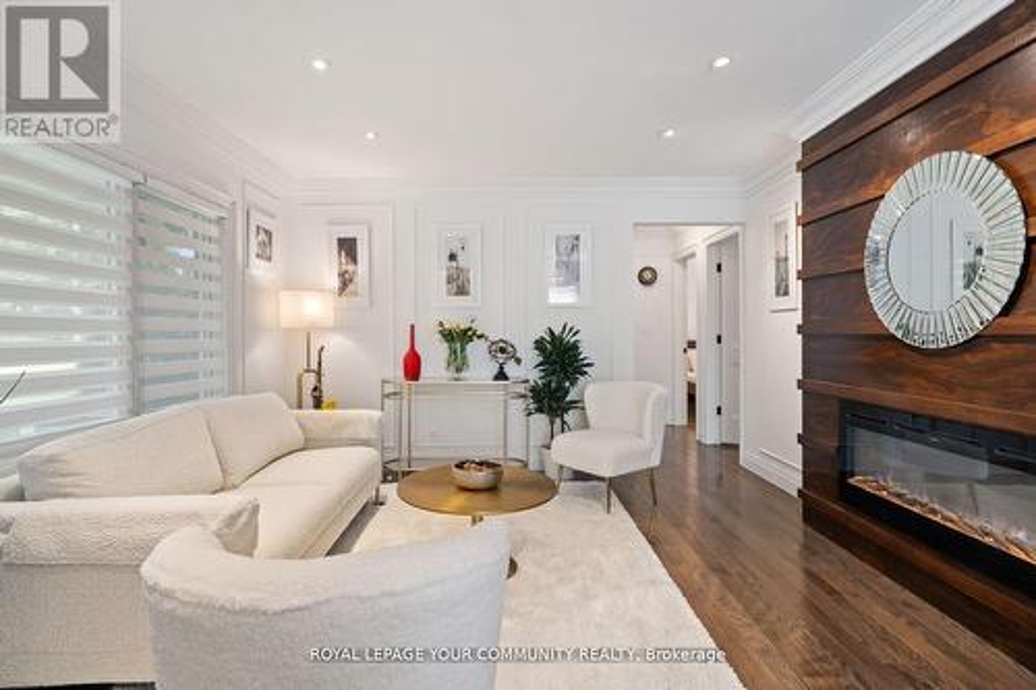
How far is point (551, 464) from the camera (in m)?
4.05
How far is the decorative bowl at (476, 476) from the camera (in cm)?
242.4
